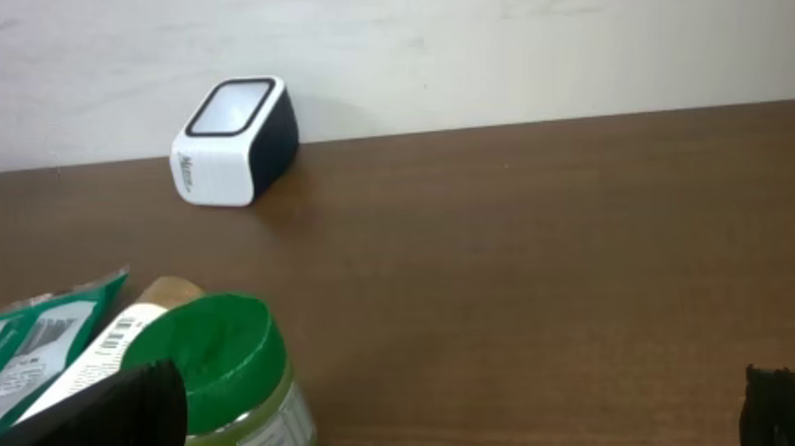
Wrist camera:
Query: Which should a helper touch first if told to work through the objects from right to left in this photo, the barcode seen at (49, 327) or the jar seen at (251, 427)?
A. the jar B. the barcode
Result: A
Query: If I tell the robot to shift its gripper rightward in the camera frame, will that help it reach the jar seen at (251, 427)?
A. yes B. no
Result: B
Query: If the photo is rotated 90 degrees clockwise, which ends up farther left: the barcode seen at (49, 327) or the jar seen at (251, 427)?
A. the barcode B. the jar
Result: B
